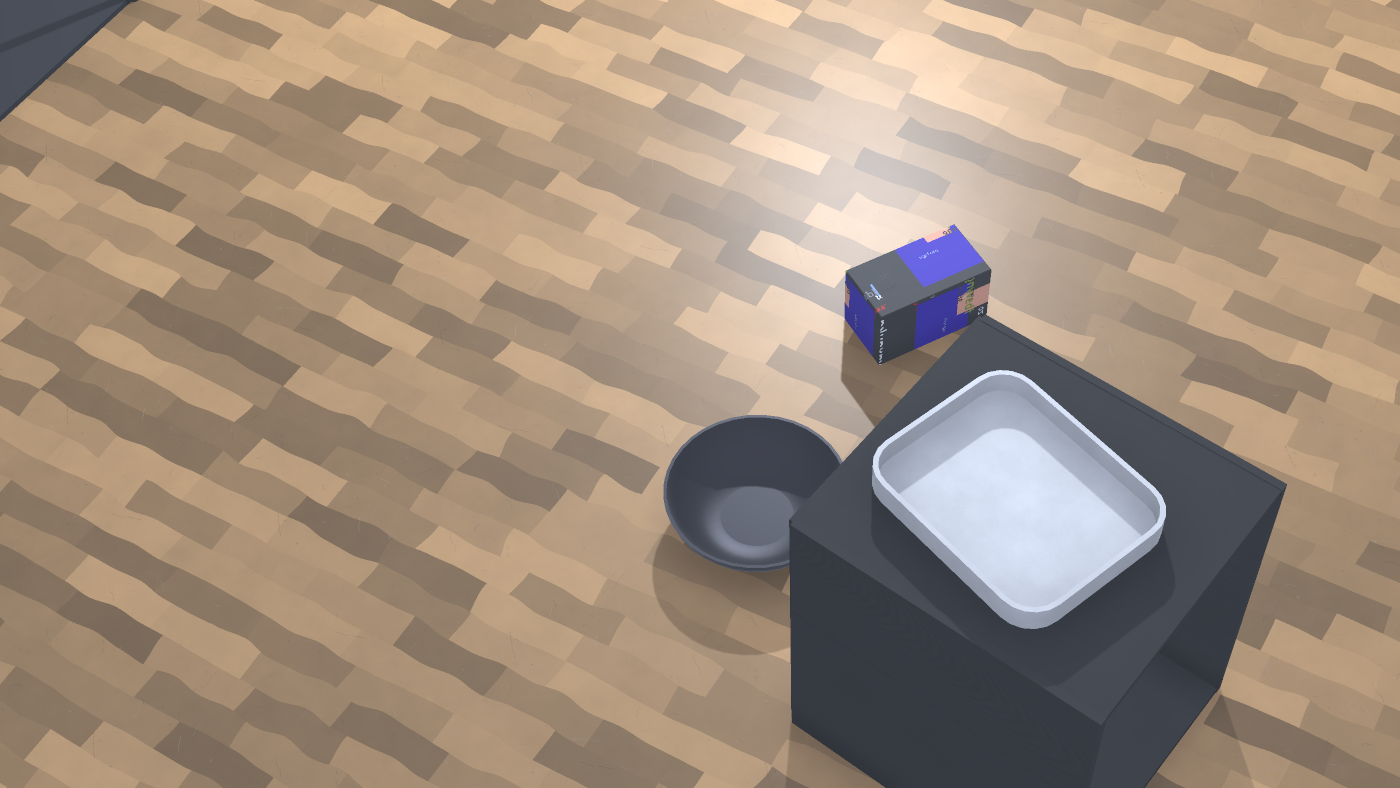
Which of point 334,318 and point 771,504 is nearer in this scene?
point 771,504

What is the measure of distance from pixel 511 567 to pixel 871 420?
37.2 centimetres

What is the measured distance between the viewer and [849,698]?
1639mm

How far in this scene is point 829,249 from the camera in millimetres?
2078

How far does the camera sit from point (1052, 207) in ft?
6.890

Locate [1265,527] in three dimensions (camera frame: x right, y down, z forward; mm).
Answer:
(432, 102, 1550)

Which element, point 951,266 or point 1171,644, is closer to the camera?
point 1171,644

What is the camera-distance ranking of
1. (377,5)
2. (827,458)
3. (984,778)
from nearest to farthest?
(984,778)
(827,458)
(377,5)

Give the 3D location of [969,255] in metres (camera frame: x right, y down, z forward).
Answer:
(0.261, -0.134, 1.967)

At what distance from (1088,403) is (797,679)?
33.9 centimetres

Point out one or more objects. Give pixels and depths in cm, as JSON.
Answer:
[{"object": "bowl", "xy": [745, 488], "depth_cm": 189.6}]

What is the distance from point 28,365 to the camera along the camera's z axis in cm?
202.8

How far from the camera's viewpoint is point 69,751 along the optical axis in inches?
69.37

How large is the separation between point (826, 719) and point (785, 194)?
64.5cm

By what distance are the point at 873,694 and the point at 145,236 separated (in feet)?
3.203

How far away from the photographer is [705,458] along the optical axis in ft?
6.220

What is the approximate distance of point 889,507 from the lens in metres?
1.508

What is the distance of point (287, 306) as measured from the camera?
6.761 feet
